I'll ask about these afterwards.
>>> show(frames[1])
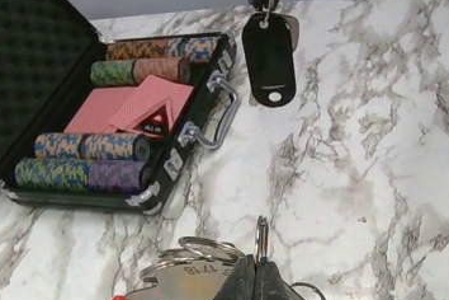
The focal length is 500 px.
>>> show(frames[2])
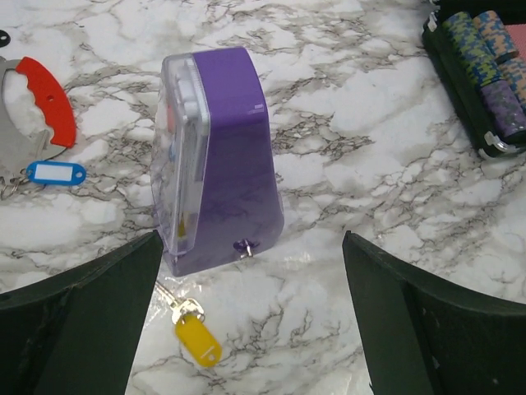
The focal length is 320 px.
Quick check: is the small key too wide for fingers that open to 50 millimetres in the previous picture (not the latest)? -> no
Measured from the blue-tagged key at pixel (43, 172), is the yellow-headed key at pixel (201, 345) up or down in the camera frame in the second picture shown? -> down
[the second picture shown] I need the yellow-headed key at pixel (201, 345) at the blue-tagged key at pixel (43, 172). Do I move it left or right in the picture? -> left
